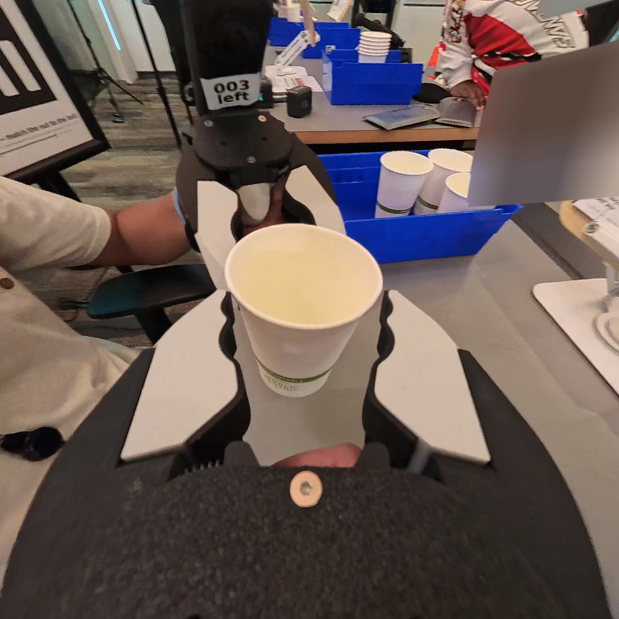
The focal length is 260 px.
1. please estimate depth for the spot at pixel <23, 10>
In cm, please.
Around 40.3 cm
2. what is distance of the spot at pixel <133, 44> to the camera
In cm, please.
Around 362.9 cm
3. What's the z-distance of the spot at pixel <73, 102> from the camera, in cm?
Around 48.7 cm
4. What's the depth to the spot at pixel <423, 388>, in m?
Around 0.074 m
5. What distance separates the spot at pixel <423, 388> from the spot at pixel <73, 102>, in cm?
Around 75.1 cm
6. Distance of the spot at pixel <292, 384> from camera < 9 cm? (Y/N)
N
